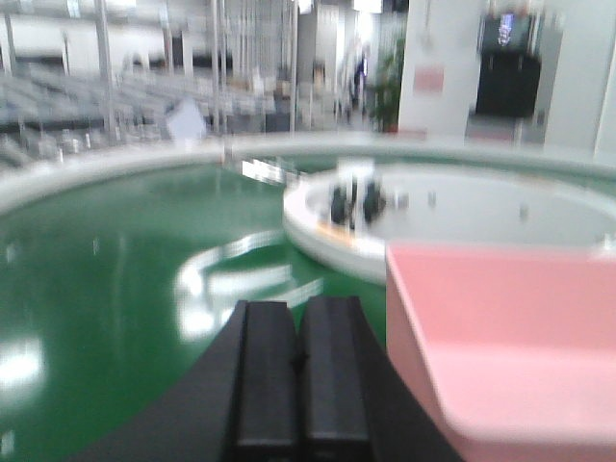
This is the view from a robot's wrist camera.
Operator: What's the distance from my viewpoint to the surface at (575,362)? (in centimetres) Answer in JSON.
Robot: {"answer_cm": 45.9}
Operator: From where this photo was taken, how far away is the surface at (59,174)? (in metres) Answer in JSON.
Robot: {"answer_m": 1.039}
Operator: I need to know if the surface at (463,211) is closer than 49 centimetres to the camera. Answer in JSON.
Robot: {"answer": false}
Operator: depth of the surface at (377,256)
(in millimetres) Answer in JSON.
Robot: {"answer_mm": 624}
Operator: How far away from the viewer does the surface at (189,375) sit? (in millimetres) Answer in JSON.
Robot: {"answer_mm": 90}
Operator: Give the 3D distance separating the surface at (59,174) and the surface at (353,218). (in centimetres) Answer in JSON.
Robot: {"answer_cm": 65.2}
